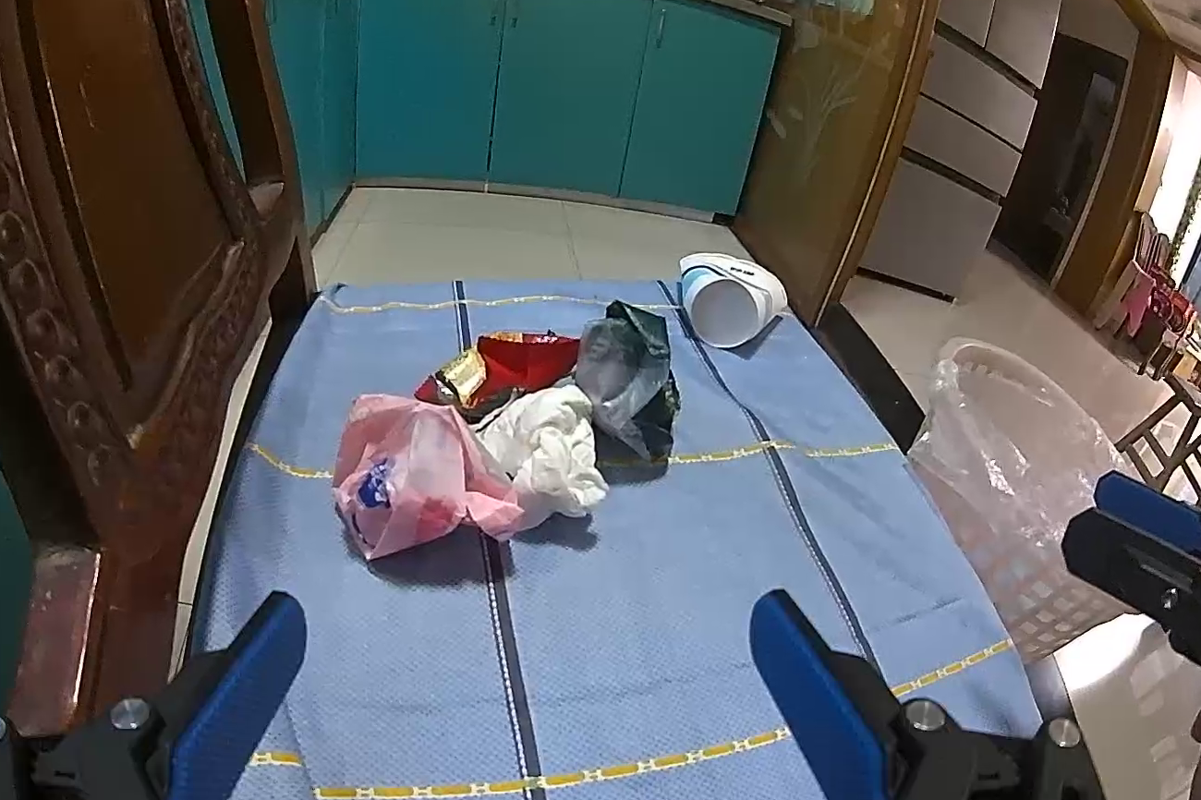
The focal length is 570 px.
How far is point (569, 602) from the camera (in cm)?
22.9
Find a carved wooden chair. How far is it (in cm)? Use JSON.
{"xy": [66, 216], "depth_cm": 10.9}
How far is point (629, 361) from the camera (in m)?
0.266
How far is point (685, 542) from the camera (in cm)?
25.8
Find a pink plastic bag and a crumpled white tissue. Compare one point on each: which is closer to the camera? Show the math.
Pink plastic bag: pixel (410, 487), depth ≈ 20.9 cm
Crumpled white tissue: pixel (554, 447), depth ≈ 23.8 cm
Compare the depths: 20.9 < 23.8
Answer: pink plastic bag
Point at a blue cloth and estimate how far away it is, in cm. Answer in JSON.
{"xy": [641, 584], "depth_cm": 23.9}
